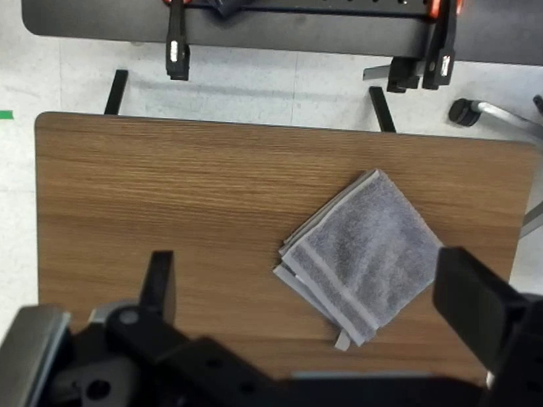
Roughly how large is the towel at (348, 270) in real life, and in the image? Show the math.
Real size ~ 17.4 cm
Edges: (311, 303), (416, 212)
Size in the image = sqrt((416 - 311)**2 + (303 - 212)**2) = 139 px
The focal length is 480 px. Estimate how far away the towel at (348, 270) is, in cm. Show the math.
Distance from the camera = focal length * real size / size in the image = 480 * 17.4 / 139 = 60.1 cm
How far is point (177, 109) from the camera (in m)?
1.262
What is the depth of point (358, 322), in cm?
62.8
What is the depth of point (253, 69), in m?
1.238
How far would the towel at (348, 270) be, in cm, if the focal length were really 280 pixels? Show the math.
Distance from the camera = focal length * real size / size in the image = 280 * 17.4 / 139 = 35.1 cm
